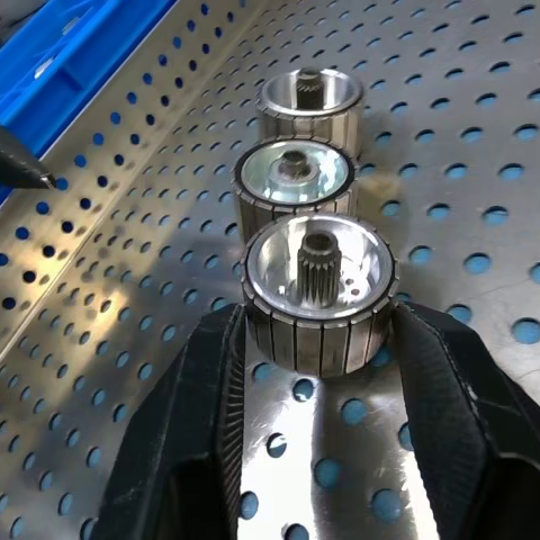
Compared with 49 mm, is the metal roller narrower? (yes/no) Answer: Yes
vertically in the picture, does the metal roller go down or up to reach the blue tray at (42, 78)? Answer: Up
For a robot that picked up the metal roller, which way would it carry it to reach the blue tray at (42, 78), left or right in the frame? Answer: Left
